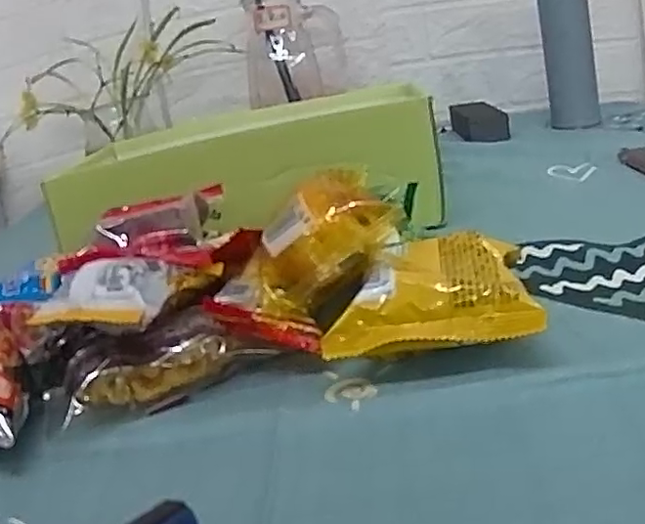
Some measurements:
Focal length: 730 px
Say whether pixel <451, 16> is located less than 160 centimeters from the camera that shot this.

Yes.

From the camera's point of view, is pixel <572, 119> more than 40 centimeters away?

Yes.

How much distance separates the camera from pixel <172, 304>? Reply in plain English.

About 34.0 centimeters.

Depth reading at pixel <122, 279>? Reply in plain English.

Somewhere near 32.5 centimeters.

